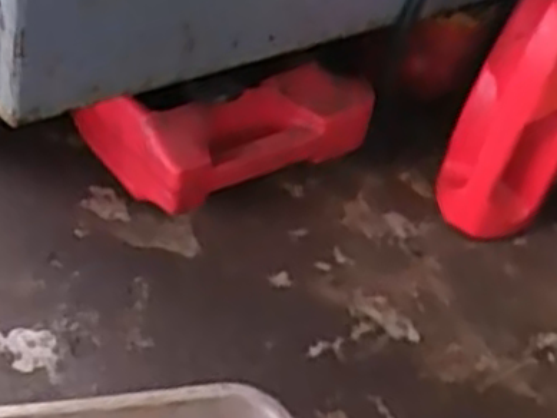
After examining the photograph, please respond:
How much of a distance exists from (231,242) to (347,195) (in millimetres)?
138

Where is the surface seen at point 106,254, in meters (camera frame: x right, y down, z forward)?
(-0.161, 0.043, 0.932)

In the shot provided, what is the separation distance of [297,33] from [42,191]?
303 millimetres

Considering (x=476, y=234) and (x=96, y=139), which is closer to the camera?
(x=96, y=139)

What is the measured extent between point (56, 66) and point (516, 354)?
489 millimetres

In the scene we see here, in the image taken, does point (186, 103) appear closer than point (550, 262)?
Yes

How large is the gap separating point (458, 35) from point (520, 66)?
0.18 meters

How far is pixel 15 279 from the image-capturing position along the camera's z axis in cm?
89.0

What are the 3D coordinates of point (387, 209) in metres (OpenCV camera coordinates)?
(0.109, 0.000, 1.037)

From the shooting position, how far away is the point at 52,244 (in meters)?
0.92

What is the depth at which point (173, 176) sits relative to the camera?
89.6 centimetres

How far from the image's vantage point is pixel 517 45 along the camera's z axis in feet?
2.88

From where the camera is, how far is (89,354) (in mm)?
861

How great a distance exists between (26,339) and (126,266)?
0.12 meters

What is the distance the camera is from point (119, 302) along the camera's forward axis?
89.3 centimetres

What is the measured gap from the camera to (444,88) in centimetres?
110.4

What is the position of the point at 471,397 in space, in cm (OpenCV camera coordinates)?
(16.4, 16.1, 90.1)

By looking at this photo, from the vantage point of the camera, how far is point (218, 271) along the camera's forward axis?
94.3cm

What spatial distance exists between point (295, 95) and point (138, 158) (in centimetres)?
19.4

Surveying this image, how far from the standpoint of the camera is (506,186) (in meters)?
0.98

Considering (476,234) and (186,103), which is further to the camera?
(476,234)
